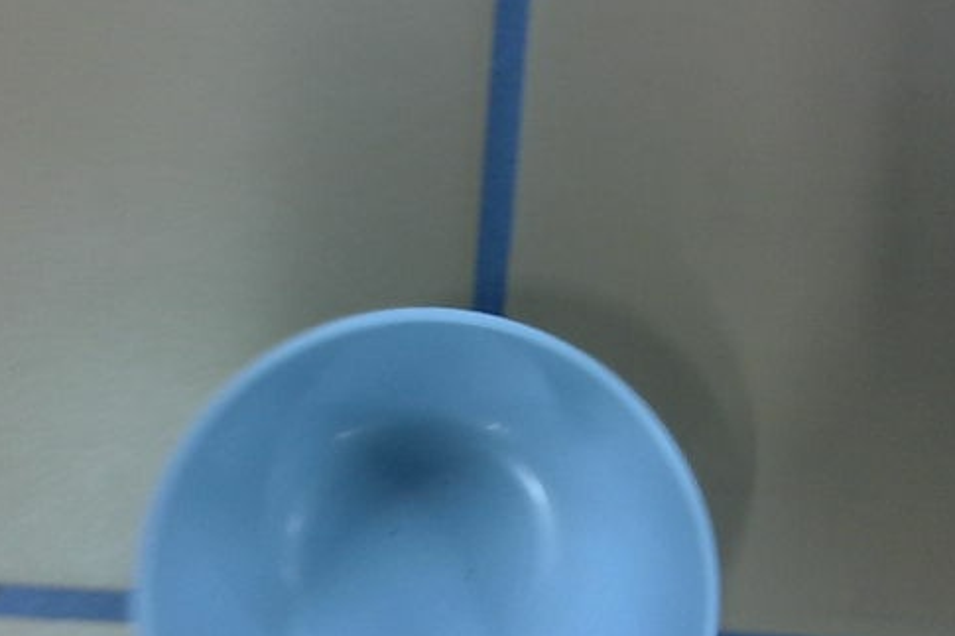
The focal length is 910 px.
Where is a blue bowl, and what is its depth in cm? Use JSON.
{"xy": [424, 507], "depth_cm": 26.1}
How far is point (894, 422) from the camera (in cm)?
27.1
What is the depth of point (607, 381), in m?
0.216
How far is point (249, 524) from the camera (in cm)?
24.4
